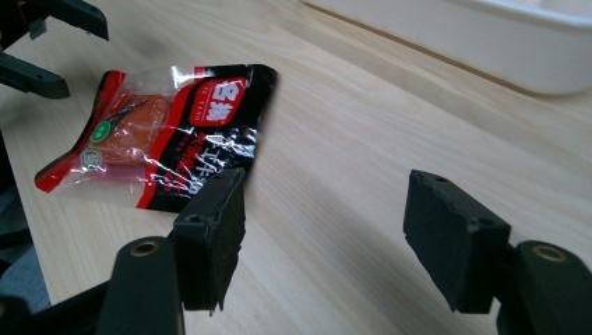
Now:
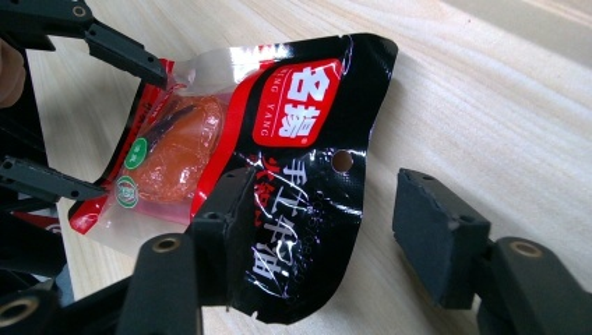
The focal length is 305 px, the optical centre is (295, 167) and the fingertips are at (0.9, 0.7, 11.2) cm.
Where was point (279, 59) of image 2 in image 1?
[208, 75]
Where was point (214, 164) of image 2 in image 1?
[162, 137]
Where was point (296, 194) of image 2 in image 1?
[216, 151]
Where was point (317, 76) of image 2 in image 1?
[231, 86]
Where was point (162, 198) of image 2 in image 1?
[121, 159]
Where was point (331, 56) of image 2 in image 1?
[240, 75]
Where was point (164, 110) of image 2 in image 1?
[122, 104]
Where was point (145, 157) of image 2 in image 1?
[109, 133]
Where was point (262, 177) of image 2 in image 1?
[195, 142]
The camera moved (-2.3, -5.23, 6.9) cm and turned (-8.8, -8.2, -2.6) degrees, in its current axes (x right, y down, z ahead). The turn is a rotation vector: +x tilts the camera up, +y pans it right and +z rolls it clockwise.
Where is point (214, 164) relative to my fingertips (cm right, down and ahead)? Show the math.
In image 1: (162, 137)
Lens distortion: small
With the camera's turn undone = (162, 137) rotated by (8.8, 8.2, 2.6) degrees = (211, 86)
Shift in y = 86 - 164 = -78 px
Pixels from centre = 86 - 167 = -81 px
Depth = (focal length × move down - pixels from centre × move ahead) / shift = (305 × (-5.23) - (-81) × 6.9) / (-78) = (-1595.15 - (-558.9)) / (-78) = -1036.25 / (-78) = 13.3 cm
Right of the camera = (x - centre x) × depth / focal length = (214 - 295) × 13.3 / 305 = -3.5 cm
Down from the camera = (y - centre y) × depth / focal length = (164 - 167) × 13.3 / 305 = -0.1 cm
Offset = (right, down, depth) - fingertips = (-3.5, -0.1, 13.3) - (0.9, 0.7, 11.2) = (-4.4, -0.8, 2.1) cm
Between the fingers? no
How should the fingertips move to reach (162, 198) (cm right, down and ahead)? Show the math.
In image 1: (121, 159)
Lens distortion: small
With the camera's turn undone = (121, 159) rotated by (8.8, 8.2, 2.6) degrees = (174, 107)
Shift in y = 107 - 198 = -91 px
Pixels from centre = 107 - 167 = -60 px
Depth = (focal length × move down - pixels from centre × move ahead) / shift = (305 × (-5.23) - (-60) × 6.9) / (-91) = (-1595.15 - (-414)) / (-91) = -1181.15 / (-91) = 13.0 cm
Right of the camera = (x - centre x) × depth / focal length = (162 - 295) × 13.0 / 305 = -5.7 cm
Down from the camera = (y - centre y) × depth / focal length = (198 - 167) × 13.0 / 305 = 1.3 cm
Offset = (right, down, depth) - fingertips = (-5.7, 1.3, 13.0) - (0.9, 0.7, 11.2) = (-6.6, 0.6, 1.8) cm
Between the fingers? no
